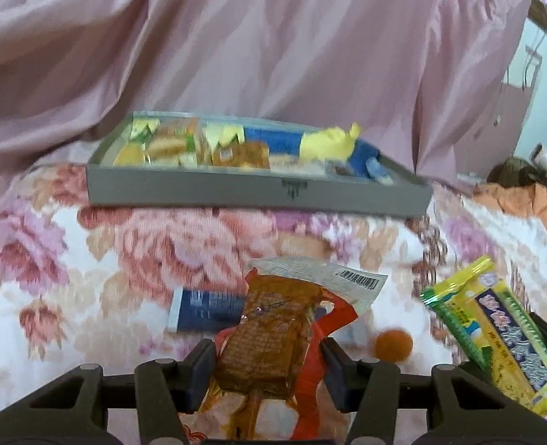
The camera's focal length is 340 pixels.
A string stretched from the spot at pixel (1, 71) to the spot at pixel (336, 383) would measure 42.6 cm.
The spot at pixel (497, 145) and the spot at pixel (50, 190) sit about 104.3 cm from each other.
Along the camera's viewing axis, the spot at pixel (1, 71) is 26.7 cm out.
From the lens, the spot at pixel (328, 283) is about 17.4 cm away.
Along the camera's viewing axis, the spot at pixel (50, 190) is 28.6 cm out.
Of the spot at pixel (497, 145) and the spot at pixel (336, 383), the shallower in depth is the spot at pixel (336, 383).
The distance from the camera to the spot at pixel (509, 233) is 52.9 cm.
